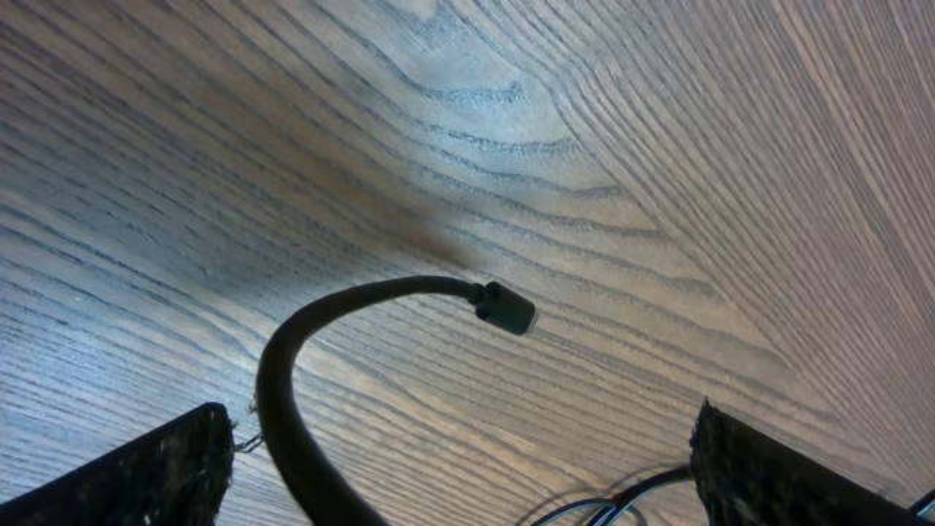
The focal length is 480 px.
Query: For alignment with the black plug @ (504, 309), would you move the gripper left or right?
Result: Looks like right.
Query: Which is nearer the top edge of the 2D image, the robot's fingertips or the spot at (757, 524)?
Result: The robot's fingertips are closer to the top edge than the spot at (757, 524).
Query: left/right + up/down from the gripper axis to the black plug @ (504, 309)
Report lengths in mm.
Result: You'd move 16 millimeters to the right and 33 millimeters down.
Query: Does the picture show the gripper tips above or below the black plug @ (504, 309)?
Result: In the picture, the gripper tips are below the black plug @ (504, 309).
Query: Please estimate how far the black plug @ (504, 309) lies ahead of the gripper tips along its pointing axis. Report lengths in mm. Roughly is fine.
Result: Still 102 millimeters.
